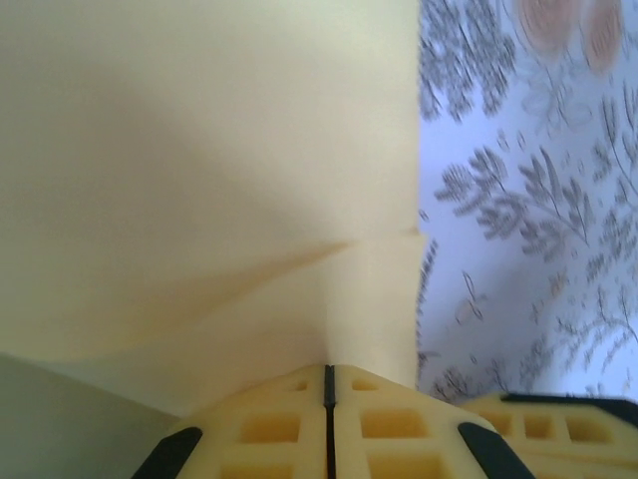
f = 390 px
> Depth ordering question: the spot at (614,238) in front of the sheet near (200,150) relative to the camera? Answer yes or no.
no
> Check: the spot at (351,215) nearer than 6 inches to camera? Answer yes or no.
yes
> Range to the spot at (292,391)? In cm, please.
About 7.6 centimeters.
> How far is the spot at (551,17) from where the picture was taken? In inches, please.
About 4.8 inches from the camera.
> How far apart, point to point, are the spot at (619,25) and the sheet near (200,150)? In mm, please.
171 millimeters
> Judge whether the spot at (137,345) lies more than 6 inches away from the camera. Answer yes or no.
no
